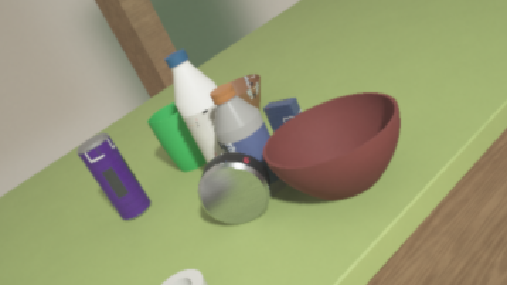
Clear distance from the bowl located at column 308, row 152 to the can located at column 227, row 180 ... 0.4 in
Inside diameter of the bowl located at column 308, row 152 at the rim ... 5.8 in
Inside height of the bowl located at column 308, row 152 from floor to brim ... 2.5 in
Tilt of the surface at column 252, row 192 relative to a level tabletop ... 90°
